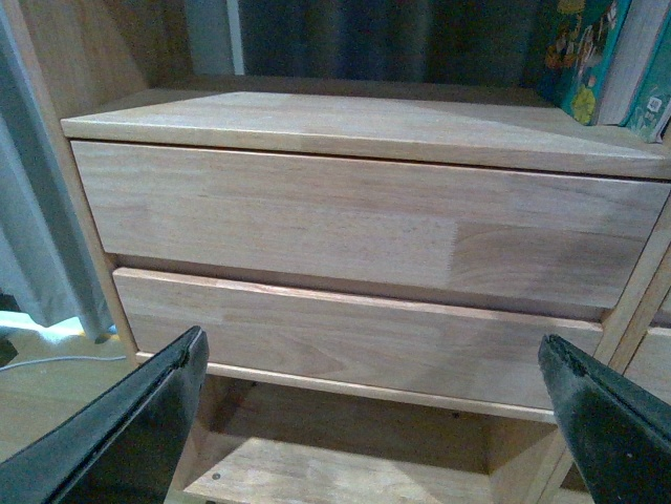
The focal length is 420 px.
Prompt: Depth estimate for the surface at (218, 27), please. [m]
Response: That's 0.689 m.

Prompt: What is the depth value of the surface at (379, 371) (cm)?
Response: Somewhere near 49.5 cm.

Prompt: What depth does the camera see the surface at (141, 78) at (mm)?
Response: It's roughly 517 mm from the lens.

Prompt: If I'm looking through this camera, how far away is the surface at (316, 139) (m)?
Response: It's roughly 0.365 m from the lens.

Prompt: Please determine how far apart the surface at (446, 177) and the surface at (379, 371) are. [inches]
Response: Best guess: 9.8 in.

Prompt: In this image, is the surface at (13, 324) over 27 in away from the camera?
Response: Yes

